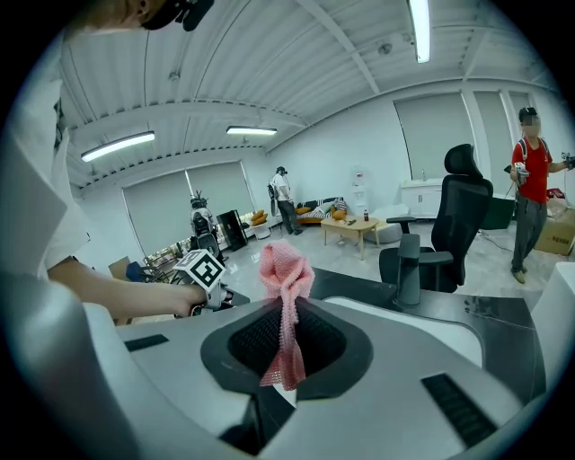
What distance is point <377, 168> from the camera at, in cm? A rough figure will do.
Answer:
251 centimetres
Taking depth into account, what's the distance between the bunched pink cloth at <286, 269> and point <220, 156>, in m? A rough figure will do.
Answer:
4.43 metres
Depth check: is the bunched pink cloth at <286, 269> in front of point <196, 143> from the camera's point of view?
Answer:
yes
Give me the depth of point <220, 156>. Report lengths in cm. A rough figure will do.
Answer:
339 centimetres
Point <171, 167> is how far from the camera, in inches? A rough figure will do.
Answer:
100 inches
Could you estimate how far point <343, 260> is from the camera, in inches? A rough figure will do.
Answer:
72 inches
